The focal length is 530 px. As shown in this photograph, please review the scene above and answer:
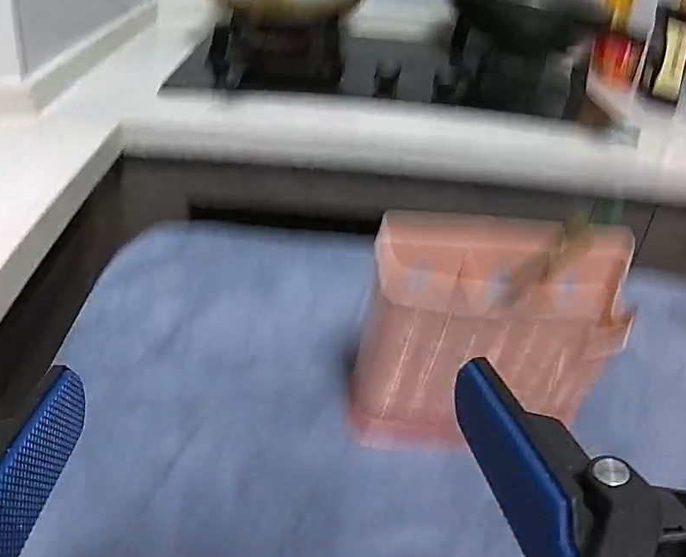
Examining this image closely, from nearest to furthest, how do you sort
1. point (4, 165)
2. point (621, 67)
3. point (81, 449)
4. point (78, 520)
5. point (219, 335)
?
point (78, 520), point (81, 449), point (219, 335), point (4, 165), point (621, 67)

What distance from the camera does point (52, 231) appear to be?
1.503ft

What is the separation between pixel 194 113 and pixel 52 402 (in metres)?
0.62

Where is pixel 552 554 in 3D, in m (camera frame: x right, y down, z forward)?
(0.034, 0.044, 0.070)

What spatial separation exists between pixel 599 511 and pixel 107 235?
66.5cm

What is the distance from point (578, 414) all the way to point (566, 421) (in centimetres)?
2.8

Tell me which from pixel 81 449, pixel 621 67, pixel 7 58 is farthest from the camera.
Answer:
pixel 621 67

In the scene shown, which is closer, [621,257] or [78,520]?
[78,520]

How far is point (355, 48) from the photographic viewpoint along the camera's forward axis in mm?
944

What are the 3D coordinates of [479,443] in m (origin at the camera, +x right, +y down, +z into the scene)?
(0.030, 0.036, 0.108)

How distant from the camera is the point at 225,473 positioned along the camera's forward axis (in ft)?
1.09

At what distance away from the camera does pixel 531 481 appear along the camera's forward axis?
0.08m

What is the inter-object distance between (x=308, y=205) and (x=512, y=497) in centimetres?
63.5

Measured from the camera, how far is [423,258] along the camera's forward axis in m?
0.34

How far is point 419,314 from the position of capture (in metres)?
0.29

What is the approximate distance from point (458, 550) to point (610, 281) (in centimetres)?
21.3

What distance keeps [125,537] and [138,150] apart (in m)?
0.50

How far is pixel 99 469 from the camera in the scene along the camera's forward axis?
314 mm

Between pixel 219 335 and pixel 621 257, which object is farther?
pixel 219 335

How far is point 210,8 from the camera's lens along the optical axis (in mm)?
1041

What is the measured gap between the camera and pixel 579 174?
2.187 feet

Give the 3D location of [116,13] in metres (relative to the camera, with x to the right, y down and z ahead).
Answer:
(-0.418, -0.497, 0.836)

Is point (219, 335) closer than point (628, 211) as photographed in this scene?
Yes
